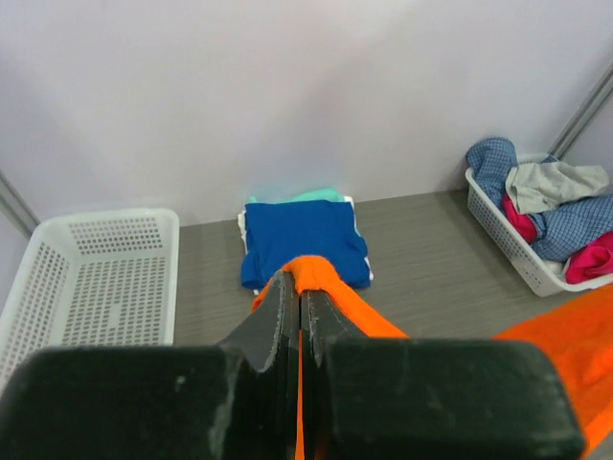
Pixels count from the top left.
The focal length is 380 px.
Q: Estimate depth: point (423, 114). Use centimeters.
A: 75.4 centimeters
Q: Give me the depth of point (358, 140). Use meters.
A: 0.768 meters
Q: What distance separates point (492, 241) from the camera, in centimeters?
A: 87.4 centimeters
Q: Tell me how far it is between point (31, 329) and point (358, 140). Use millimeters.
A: 685 millimeters
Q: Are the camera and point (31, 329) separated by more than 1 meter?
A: no
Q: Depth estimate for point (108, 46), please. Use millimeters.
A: 523 millimeters
